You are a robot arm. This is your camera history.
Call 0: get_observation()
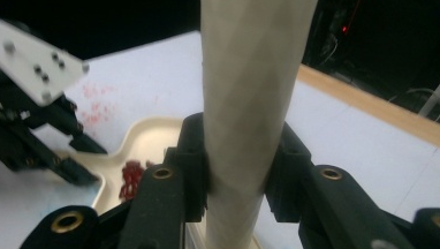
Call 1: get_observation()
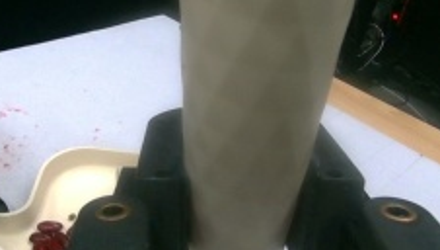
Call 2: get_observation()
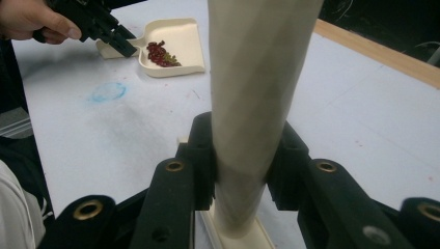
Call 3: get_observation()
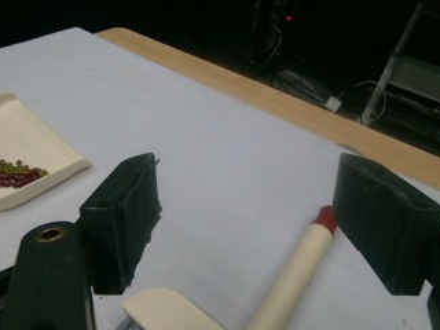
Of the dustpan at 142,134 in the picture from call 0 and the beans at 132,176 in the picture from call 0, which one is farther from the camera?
the dustpan
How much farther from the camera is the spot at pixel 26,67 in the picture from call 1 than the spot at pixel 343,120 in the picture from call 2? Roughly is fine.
15 centimeters
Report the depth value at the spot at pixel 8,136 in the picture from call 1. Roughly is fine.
35 centimeters
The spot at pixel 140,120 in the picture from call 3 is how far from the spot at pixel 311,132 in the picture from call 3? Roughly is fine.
23 centimeters
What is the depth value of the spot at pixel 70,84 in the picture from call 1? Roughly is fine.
43 centimeters
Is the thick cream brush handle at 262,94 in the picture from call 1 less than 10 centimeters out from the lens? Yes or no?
yes
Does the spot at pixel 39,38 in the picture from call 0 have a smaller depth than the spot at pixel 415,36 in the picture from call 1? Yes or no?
yes
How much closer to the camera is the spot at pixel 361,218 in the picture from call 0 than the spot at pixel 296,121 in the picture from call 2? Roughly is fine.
24 centimeters
